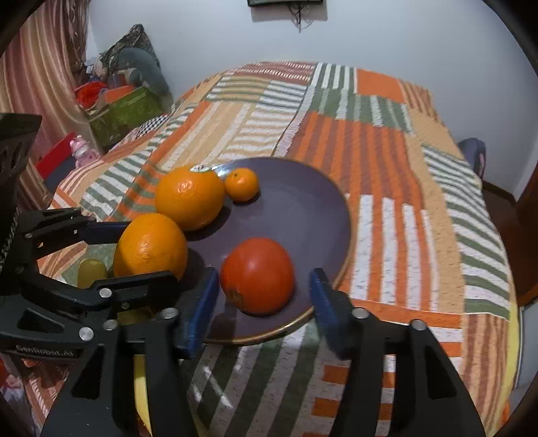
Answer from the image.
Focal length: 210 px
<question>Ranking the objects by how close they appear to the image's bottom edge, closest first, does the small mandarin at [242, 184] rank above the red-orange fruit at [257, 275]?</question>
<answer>No.</answer>
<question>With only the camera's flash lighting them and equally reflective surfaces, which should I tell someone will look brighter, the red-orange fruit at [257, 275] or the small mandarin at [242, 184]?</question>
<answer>The red-orange fruit.</answer>
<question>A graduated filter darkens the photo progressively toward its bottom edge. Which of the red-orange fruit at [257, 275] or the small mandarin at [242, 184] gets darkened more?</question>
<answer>The red-orange fruit.</answer>
